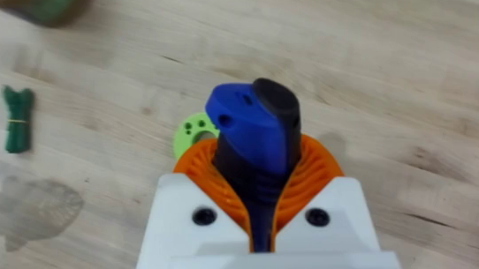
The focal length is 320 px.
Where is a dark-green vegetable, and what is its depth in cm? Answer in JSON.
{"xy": [17, 119], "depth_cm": 48.8}
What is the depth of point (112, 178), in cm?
47.1
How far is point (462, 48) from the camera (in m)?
0.423
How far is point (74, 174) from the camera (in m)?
0.481
